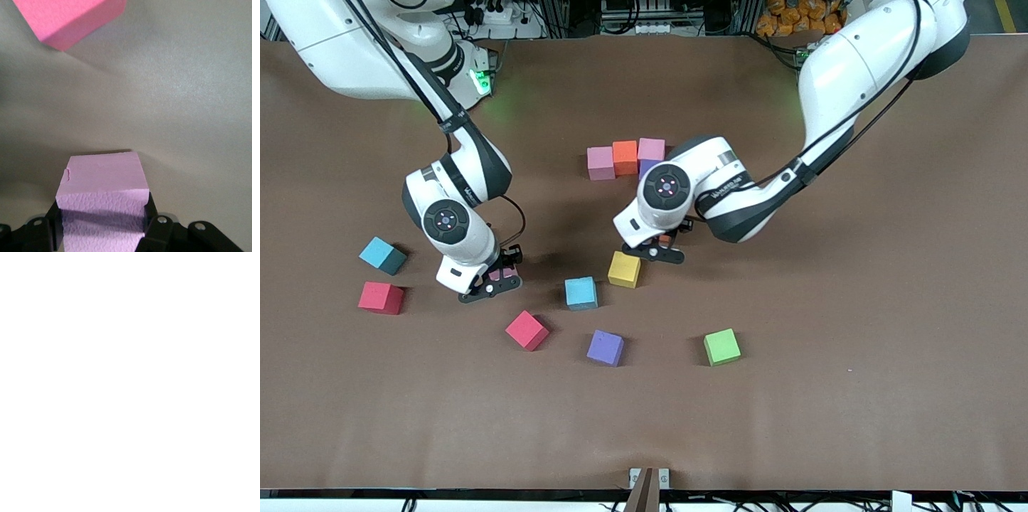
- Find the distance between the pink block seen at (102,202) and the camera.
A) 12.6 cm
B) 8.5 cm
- A
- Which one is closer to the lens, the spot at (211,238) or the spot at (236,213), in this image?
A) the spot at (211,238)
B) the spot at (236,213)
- A
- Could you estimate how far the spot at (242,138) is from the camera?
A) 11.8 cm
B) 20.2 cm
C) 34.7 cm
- B
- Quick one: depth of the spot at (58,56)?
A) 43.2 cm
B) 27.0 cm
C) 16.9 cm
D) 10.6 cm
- C
